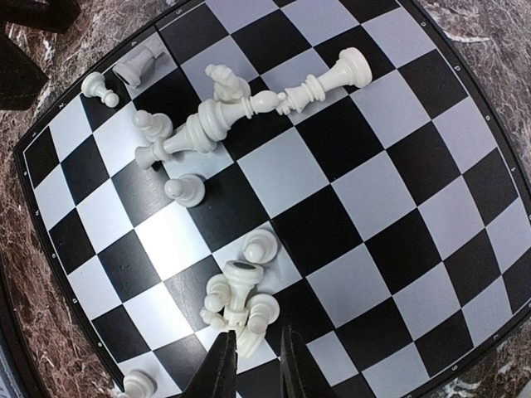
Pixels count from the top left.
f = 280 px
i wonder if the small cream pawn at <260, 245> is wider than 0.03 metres no
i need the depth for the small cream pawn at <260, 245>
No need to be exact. approximately 0.12 metres
